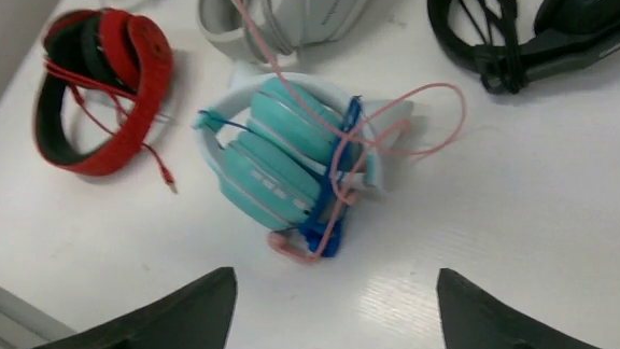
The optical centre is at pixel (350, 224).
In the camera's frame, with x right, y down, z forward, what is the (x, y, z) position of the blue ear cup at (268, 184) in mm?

(-59, -28, 304)

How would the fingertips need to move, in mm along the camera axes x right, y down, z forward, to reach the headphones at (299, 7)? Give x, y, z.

(-38, -207, 214)

